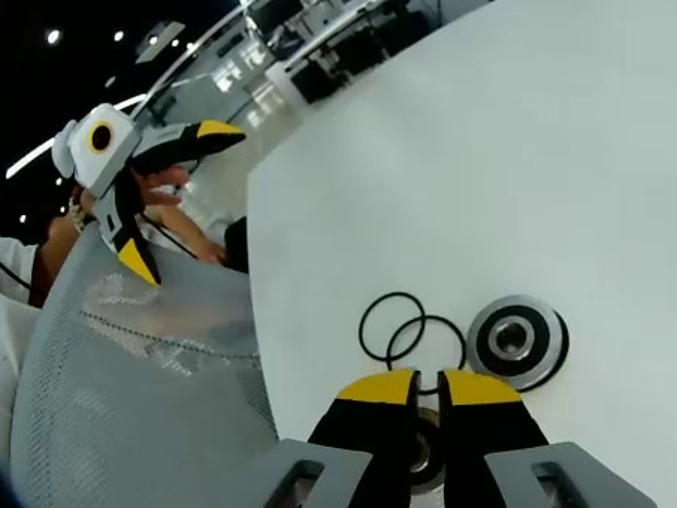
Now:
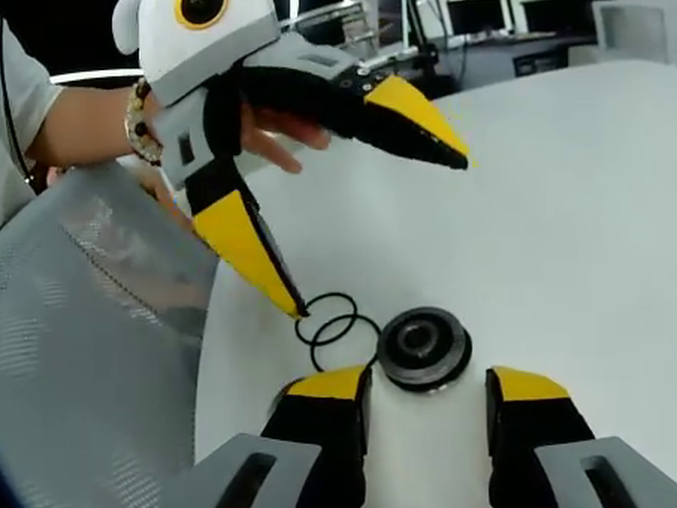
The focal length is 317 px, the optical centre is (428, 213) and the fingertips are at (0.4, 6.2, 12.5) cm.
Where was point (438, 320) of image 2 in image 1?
[527, 312]
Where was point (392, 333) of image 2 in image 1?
[480, 337]
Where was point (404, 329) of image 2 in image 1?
[493, 330]
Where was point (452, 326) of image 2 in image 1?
[543, 315]
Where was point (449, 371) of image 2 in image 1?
[550, 369]
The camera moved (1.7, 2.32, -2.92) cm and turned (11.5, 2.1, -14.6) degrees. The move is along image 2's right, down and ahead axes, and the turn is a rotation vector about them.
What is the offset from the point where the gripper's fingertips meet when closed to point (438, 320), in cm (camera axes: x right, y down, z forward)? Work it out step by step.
Match in image 1: (527, 312)
Lens distortion: small
With the camera's turn undone = (527, 312) rotated by (-11.5, -2.1, 14.6) degrees = (484, 409)
Shift in y = 409 − 320 = 89 px
Pixels from centre = 409 − 213 = 196 px
Depth = (focal length × move down − pixels from centre × move ahead) ÷ shift = (317 × 2.32 − 196 × (-2.92)) ÷ 89 = (735.44 − (-572.32)) ÷ 89 = 1307.76 ÷ 89 = 14.7 cm
Right of the camera ≈ 0.5 cm
Down from the camera ≈ 5.2 cm
From the fingertips = (right, down, depth) − fingertips = (0.5, 5.2, 14.7) − (0.4, 6.2, 12.5) = (0.1, -1.0, 2.2) cm
Between the fingers? no
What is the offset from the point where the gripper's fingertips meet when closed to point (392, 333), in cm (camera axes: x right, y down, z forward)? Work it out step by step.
Match in image 1: (480, 337)
Lens distortion: small
With the camera's turn undone = (480, 337) rotated by (-11.5, -2.1, 14.6) degrees = (428, 426)
Shift in y = 426 − 333 = 93 px
Pixels from centre = 426 − 213 = 213 px
Depth = (focal length × move down − pixels from centre × move ahead) ÷ shift = (317 × 2.32 − 213 × (-2.92)) ÷ 93 = (735.44 − (-621.96)) ÷ 93 = 1357.4 ÷ 93 = 14.6 cm
Right of the camera ≈ -1.8 cm
Down from the camera ≈ 5.9 cm
From the fingertips = (right, down, depth) − fingertips = (-1.8, 5.9, 14.6) − (0.4, 6.2, 12.5) = (-2.2, -0.3, 2.1) cm
Between the fingers? no
